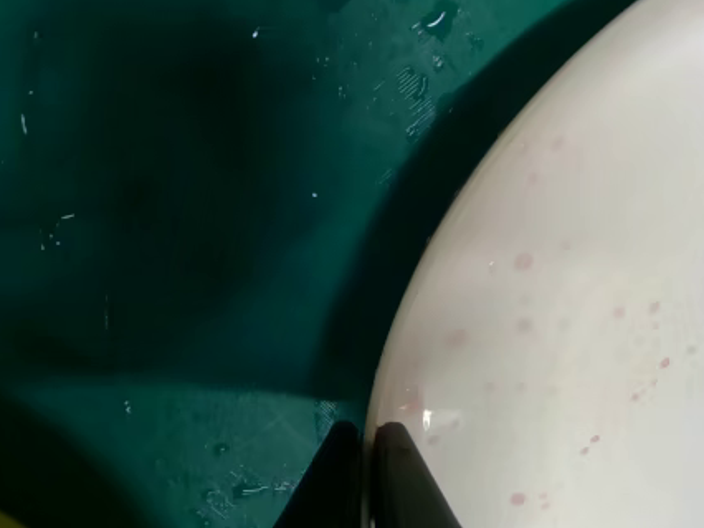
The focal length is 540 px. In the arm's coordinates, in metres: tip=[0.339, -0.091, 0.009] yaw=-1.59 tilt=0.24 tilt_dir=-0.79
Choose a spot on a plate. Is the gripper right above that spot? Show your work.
Plate: pixel (663, 290)
Going straight down, the gripper lands at: (354, 412)
Offset right in the image ≈ 0.062 m
Offset up in the image ≈ 0.024 m
Image right, in the arm's axes = (cos(yaw), sin(yaw)) = (cos(-1.59), sin(-1.59)) = (-0.019, -1.000)
Image up, in the arm's axes = (-sin(yaw), cos(yaw)) = (1.000, -0.019)
Move = offset right * image right + offset up * image up = 0.062 * (-0.019, -1.000) + 0.024 * (1.000, -0.019) = (0.023, -0.062) m
Goal = tip + move = (0.339, -0.091) + (0.023, -0.062) = (0.362, -0.153) m
Length of the move = sqrt(0.023^2 + (-0.062)^2) = 0.066 m
Lined up (within 0.02 m)? 0.066 >= 0.02, so no
